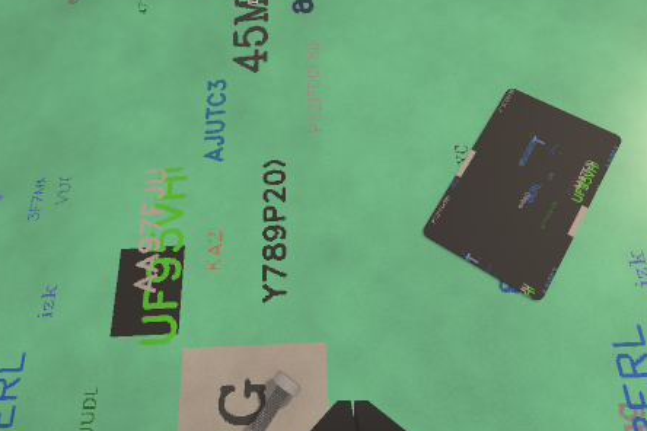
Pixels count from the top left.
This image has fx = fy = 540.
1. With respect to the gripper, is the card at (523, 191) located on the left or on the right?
Right.
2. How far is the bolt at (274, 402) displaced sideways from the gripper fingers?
Left 0.020 m.
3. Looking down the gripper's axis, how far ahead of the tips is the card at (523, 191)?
0.135 m.
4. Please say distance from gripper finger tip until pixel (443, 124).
0.173 m.
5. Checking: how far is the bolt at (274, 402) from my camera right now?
0.205 m.
